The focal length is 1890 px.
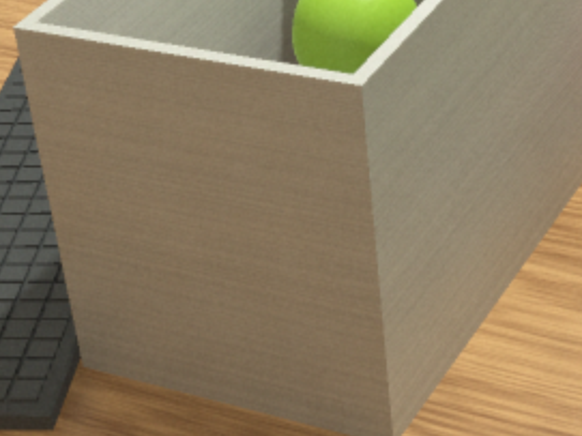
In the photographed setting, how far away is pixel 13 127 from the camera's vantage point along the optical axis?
131.5 cm

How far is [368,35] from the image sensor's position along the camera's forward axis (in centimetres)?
112.0

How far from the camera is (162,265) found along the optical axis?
1020 millimetres

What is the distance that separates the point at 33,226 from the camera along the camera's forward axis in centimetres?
119.9

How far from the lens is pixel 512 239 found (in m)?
1.113

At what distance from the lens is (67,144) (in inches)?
39.60

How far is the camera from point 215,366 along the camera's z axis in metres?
1.043

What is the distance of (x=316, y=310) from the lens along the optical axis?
98.2cm
